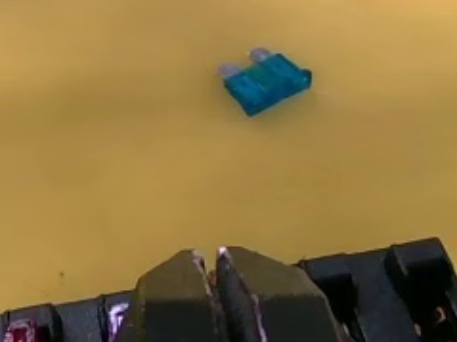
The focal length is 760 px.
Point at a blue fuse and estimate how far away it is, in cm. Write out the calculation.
Pixel: (257, 85)
Edges: (232, 92), (291, 63)
Span in pixels = √((291 - 232)² + (92 - 63)²) = 66 px
Actual span ≈ 1.6 cm
Distance = focal length · actual span / span in pixels = 760 · 1.6 / 66 = 18.4 cm
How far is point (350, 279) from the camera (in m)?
0.122
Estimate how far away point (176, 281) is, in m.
0.087
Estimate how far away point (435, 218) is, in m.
0.162
